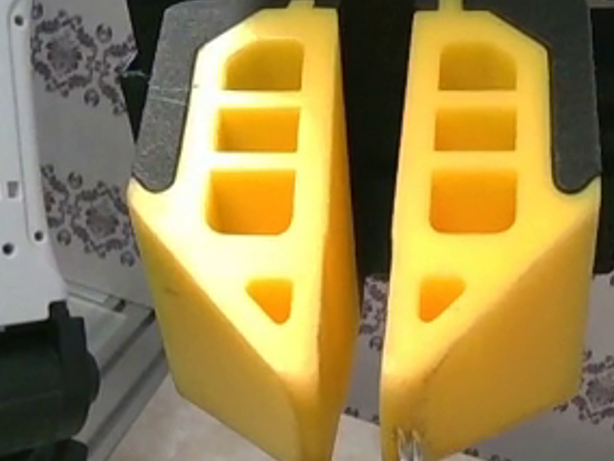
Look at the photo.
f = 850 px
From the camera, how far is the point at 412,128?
That's 0.108 metres.
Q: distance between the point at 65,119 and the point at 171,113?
Roughly 0.671 metres in a straight line.
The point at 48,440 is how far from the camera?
Somewhere near 0.458 metres.
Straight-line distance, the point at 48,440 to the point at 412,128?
Just about 0.399 metres.
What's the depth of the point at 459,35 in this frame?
Depth: 0.118 metres.
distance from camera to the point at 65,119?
Around 0.757 metres.
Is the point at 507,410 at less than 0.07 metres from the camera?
no
